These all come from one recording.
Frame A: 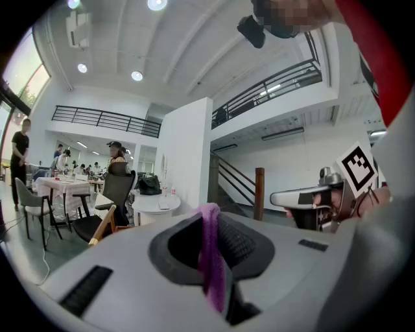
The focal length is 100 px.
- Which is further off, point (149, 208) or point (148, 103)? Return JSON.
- {"result": "point (148, 103)"}
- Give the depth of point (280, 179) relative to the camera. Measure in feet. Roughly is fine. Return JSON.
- {"result_ft": 8}
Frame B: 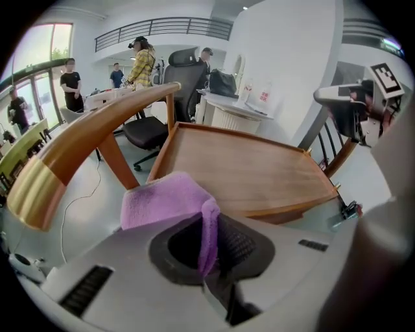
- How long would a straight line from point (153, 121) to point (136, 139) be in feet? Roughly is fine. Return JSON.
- {"result_ft": 1}
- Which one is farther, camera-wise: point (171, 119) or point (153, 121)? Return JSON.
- {"result": "point (153, 121)"}
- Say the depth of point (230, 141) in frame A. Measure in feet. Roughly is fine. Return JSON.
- {"result_ft": 12}
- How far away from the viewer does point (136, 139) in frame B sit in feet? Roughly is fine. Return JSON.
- {"result_ft": 2}
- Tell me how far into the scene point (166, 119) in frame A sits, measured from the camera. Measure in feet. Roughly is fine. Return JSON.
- {"result_ft": 11}
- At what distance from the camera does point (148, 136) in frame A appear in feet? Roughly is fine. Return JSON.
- {"result_ft": 13}
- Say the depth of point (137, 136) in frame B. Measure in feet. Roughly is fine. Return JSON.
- {"result_ft": 2}
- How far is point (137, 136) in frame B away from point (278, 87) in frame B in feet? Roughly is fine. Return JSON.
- {"result_ft": 4}
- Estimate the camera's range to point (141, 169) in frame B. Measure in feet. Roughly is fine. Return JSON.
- {"result_ft": 3}
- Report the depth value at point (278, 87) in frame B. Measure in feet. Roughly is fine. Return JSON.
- {"result_ft": 2}
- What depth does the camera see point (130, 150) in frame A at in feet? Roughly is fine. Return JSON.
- {"result_ft": 13}
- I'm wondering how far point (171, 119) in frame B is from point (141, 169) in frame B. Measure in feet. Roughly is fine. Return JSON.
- {"result_ft": 3}
